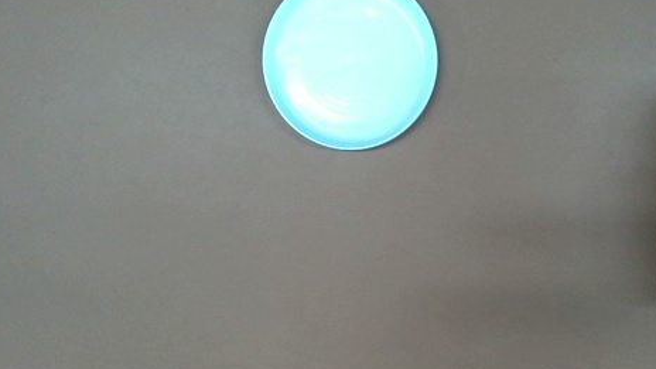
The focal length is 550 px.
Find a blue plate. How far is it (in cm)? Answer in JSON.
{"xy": [348, 48], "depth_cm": 58.9}
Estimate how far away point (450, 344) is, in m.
0.643
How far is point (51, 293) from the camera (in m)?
0.634
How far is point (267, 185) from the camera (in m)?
0.616
